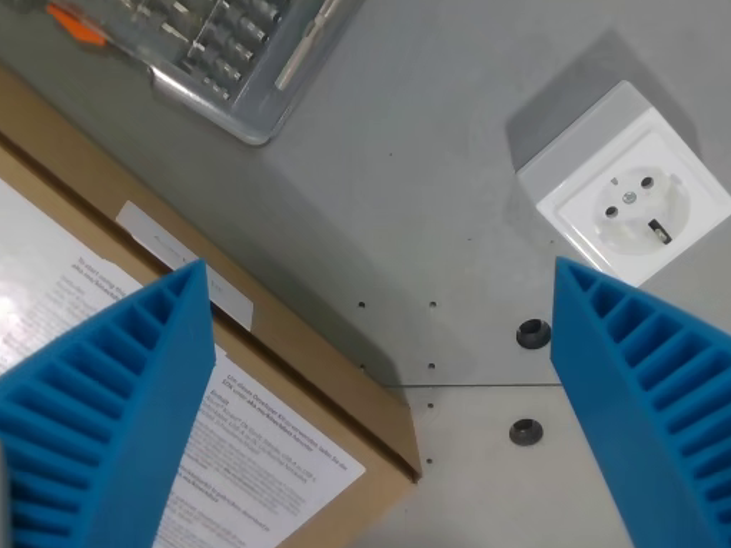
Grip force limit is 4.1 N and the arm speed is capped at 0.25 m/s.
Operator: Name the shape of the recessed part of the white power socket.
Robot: Round
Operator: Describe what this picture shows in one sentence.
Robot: Two blue ribbed gripper fingers are open above a grey surface with a white power socket, a cardboard box with printed papers on it, and a clear case of metal bits.
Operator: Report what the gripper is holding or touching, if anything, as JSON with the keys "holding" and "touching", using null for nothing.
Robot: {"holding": null, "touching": null}
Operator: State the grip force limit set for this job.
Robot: 4.1 N
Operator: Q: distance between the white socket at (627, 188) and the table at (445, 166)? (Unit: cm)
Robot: 8.4
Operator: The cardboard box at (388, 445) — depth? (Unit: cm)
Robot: 40.7
